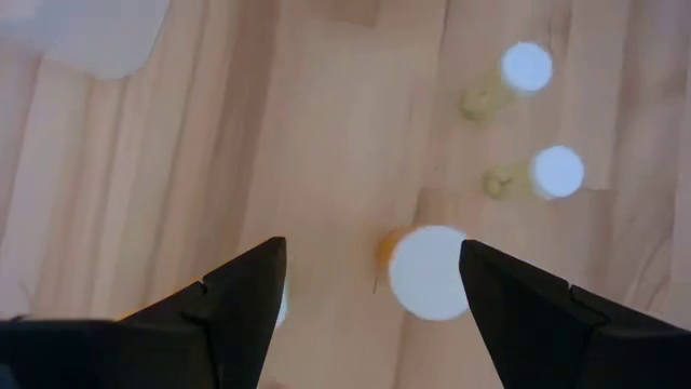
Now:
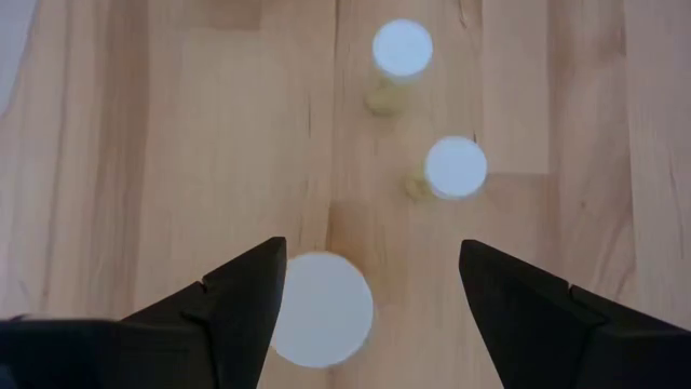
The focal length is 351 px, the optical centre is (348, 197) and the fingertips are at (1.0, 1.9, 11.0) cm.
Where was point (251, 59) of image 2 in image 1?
[363, 55]
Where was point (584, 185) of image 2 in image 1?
[635, 204]
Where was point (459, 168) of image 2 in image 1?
[557, 171]
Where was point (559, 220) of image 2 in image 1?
[611, 232]
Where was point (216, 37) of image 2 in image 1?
[335, 30]
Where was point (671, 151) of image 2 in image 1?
out of view
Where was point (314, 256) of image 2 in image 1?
[430, 229]
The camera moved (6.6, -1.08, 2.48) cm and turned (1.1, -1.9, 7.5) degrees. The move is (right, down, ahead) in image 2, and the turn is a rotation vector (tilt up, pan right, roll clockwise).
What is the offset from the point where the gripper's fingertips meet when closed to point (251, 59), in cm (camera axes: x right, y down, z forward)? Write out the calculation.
In image 1: (363, 55)
Lens distortion: small
Without the rotation = (363, 55) rotated by (-1.1, 1.9, -7.5) degrees = (356, 61)
Parallax in x = 356 - 251 = 105 px
Pixels from centre = 356 - 348 = 8 px
Depth = (focal length * move right - pixels from centre * move ahead) / parallax = (351 * 6.6 - 8 * 2.48) / 105 = (2316.6 - 19.84) / 105 = 2296.76 / 105 = 21.9 cm
Right of the camera = (x - centre x) * depth / focal length = (251 - 348) * 21.9 / 351 = -6.1 cm
Down from the camera = (y - centre y) * depth / focal length = (59 - 197) * 21.9 / 351 = -8.6 cm
Offset = (right, down, depth) - fingertips = (-6.1, -8.6, 21.9) - (1.0, 1.9, 11.0) = (-7.1, -10.5, 10.9) cm
Would closing now pinch that exact spot? no
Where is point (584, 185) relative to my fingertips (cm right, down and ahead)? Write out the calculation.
In image 1: (635, 204)
Lens distortion: small
Without the rotation = (635, 204) rotated by (-1.1, 1.9, -7.5) degrees = (654, 172)
Parallax in x = 654 - 584 = 70 px
Pixels from centre = 654 - 348 = 306 px
Depth = (focal length * move right - pixels from centre * move ahead) / parallax = (351 * 6.6 - 306 * 2.48) / 70 = (2316.6 - 758.88) / 70 = 1557.72 / 70 = 22.3 cm
Right of the camera ≈ 15.2 cm
Down from the camera ≈ -0.8 cm
Offset = (right, down, depth) - fingertips = (15.2, -0.8, 22.3) - (1.0, 1.9, 11.0) = (14.2, -2.7, 11.3) cm
Would closing now pinch that exact spot? no
